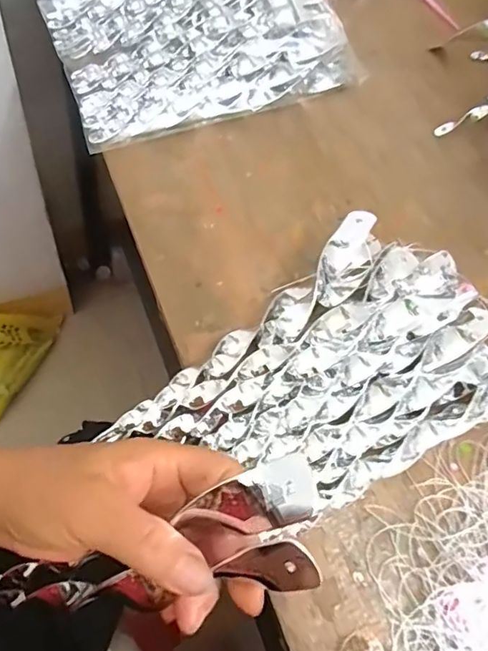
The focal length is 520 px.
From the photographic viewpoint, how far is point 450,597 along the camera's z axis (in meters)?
0.346

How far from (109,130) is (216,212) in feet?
0.449

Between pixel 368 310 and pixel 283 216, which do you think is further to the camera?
pixel 283 216

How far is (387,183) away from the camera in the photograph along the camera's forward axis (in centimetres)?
52.3

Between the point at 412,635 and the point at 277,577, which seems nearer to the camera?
the point at 277,577

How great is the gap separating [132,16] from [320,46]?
0.683ft

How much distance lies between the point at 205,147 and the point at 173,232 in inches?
4.39

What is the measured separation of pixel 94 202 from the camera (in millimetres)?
1094

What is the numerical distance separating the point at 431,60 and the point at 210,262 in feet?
1.394

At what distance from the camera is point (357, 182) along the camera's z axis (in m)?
0.516

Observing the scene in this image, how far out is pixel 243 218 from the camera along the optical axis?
468mm

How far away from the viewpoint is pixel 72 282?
121.2 centimetres

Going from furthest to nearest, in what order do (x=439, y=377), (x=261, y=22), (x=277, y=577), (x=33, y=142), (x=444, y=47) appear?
(x=33, y=142), (x=444, y=47), (x=261, y=22), (x=439, y=377), (x=277, y=577)

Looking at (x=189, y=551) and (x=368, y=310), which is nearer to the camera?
(x=189, y=551)

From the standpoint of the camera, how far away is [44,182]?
1.031 metres

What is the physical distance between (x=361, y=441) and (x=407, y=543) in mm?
70

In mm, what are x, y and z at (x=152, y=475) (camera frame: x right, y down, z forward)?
(-43, 69, 242)

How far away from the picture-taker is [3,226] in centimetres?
86.4

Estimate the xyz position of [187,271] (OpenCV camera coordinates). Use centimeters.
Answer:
(-4.8, -4.6, 42.9)

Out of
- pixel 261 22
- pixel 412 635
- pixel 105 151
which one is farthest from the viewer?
pixel 261 22

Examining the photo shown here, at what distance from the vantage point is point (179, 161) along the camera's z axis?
48.3cm

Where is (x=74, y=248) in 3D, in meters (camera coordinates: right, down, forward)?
(-0.403, -0.184, 1.173)

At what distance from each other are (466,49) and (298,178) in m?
0.321
